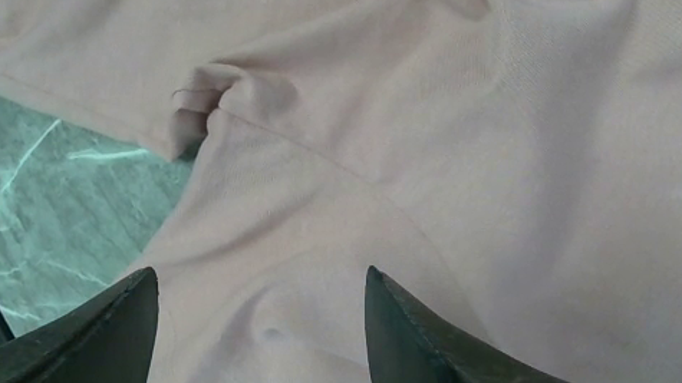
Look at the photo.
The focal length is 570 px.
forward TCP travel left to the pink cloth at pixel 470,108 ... 5.6 cm
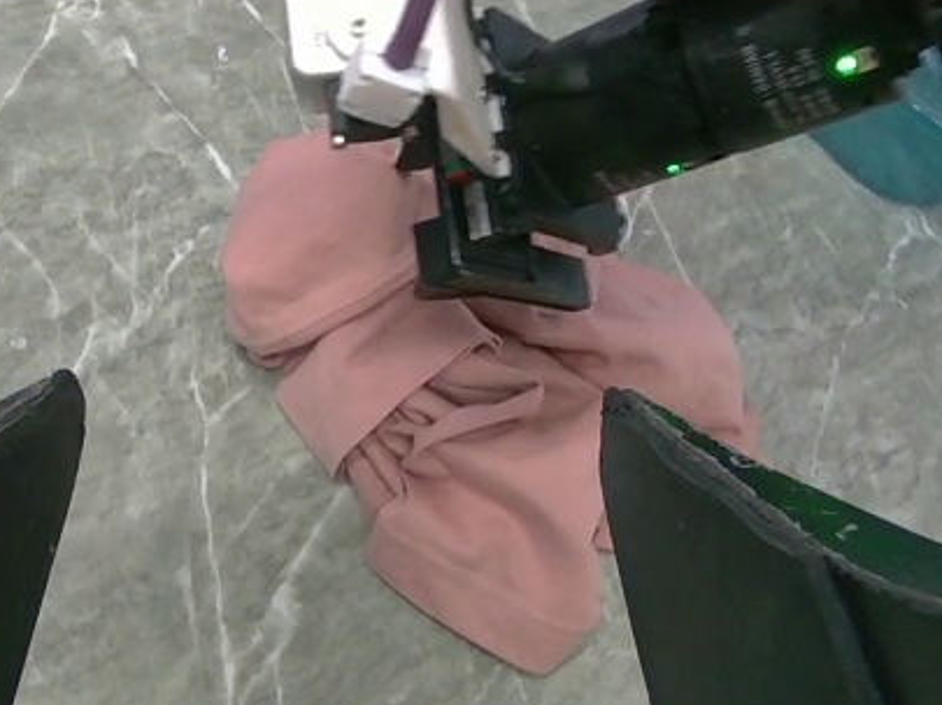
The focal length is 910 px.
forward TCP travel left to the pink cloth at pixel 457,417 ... 13.0 cm
